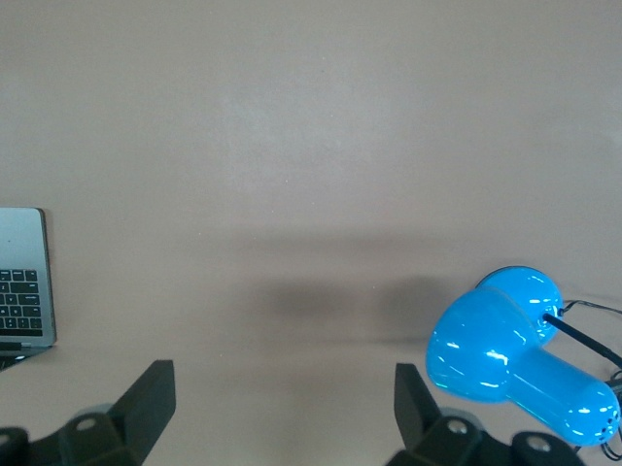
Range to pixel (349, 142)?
Close to 53.0 cm.

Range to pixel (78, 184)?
Close to 53.8 cm.

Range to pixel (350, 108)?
Close to 52.3 cm.

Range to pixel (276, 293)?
Close to 56.2 cm.

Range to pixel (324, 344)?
Close to 57.4 cm.

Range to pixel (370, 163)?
Close to 53.5 cm.

